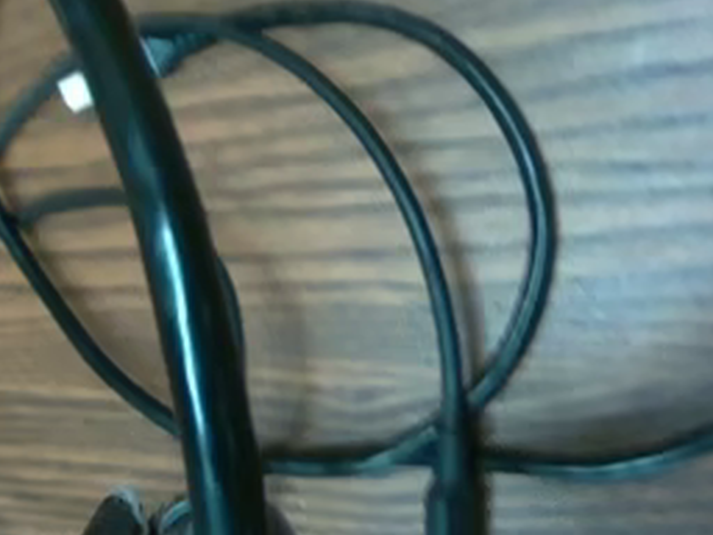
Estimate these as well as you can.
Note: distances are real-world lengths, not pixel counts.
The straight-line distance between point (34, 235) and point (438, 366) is 11 centimeters.
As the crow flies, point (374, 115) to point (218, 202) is 4 centimeters.
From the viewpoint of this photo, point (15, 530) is 24 centimeters away.
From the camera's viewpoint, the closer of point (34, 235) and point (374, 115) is point (374, 115).
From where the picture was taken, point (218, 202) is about 22 centimeters away.
